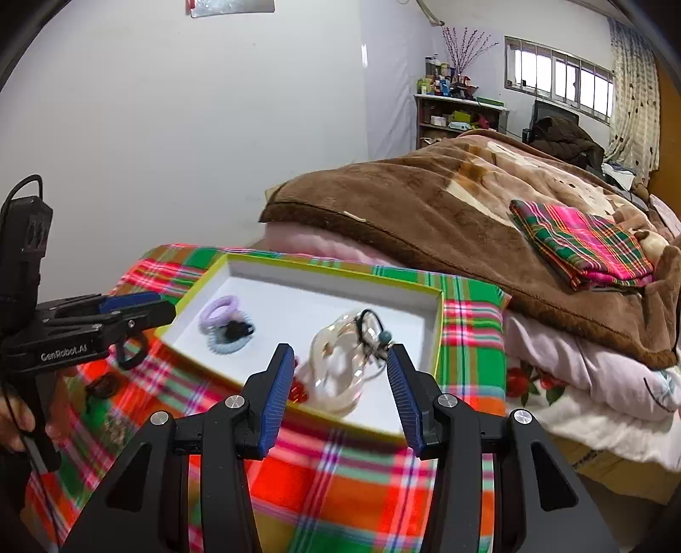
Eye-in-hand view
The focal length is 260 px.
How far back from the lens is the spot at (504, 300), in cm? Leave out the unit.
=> 28.8
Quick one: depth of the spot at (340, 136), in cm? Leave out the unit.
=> 130.0
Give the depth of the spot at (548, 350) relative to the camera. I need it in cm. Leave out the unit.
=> 27.4
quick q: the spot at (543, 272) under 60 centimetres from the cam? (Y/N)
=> Y
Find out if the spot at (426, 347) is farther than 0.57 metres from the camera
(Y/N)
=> N
